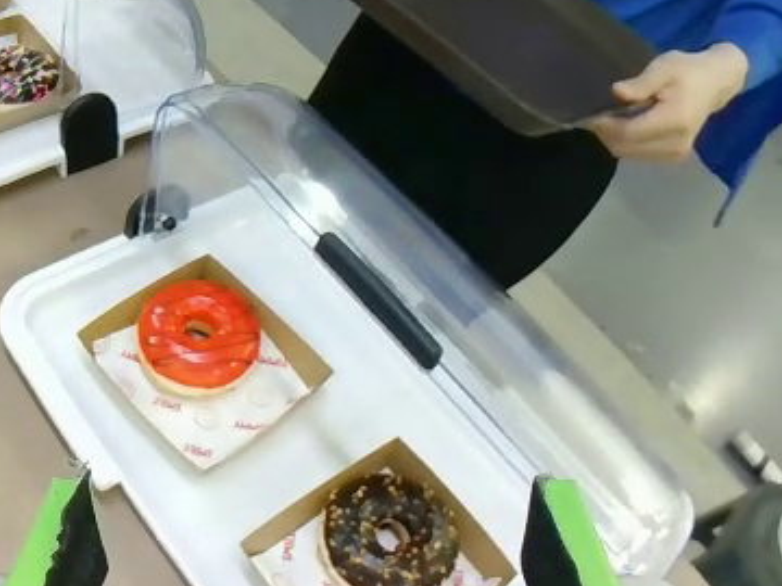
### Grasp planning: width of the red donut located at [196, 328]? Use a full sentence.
In reality, the red donut located at [196, 328] is 3.4 inches wide.

